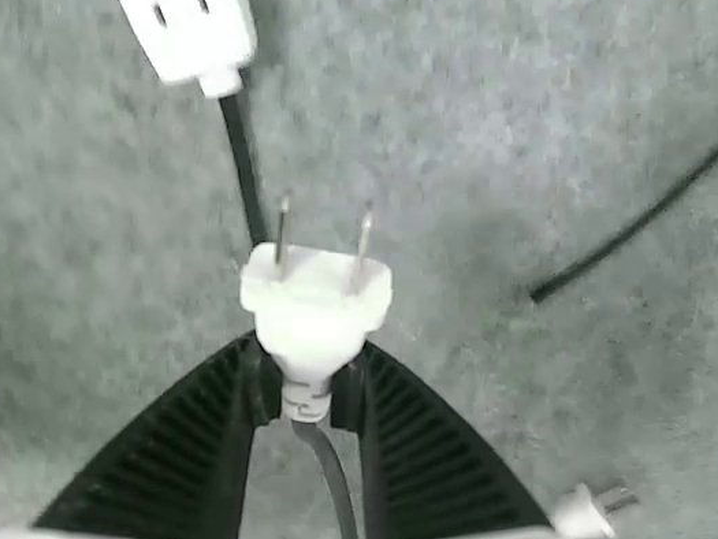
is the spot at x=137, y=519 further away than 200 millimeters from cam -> No.
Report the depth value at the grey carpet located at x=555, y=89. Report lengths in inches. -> 7.4 inches.
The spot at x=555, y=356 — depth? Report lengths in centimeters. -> 23.4 centimeters.
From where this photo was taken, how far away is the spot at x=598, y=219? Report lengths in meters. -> 0.209 meters.
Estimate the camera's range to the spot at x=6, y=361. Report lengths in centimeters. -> 22.7 centimeters.
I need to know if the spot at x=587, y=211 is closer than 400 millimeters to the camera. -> Yes.
